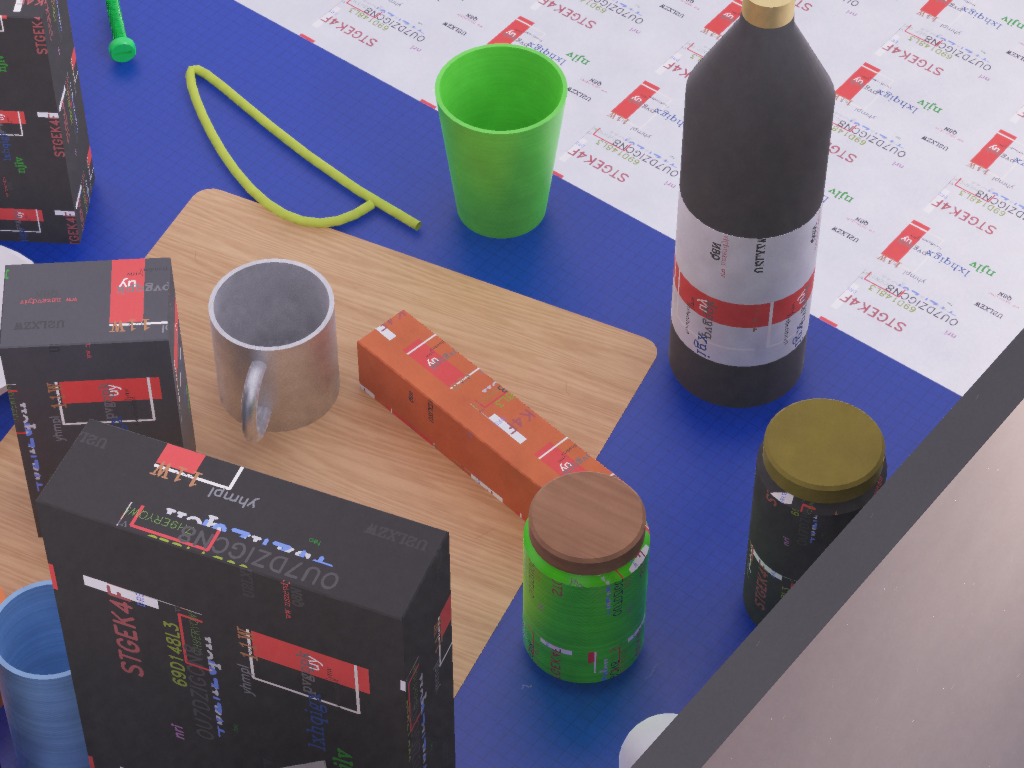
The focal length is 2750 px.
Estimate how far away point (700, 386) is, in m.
1.754
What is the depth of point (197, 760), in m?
1.476
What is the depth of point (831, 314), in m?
2.968
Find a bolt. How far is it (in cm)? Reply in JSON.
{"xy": [120, 40], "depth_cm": 196.1}
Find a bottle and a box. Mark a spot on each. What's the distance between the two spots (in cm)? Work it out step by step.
Bottle: at (749, 209), depth ≈ 162.3 cm
Box: at (91, 357), depth ≈ 156.7 cm
Offset in the image plane ≈ 39.0 cm
Depth offset = 162.3 - 156.7 = 5.6 cm
Straight-line distance = √(offset in the image plane² + depth offset²) = √(39.0² + 5.6²) = 39.4 cm
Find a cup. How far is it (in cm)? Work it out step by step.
Pixel: (501, 162)
Opposite edges: (501, 44), (501, 237)
Apparent size = 237 - 44 = 193 px
Physical size ≈ 13.0 cm
Distance = focal length × physical size / apparent size = 2750 × 13.0 / 193 = 185.2 cm
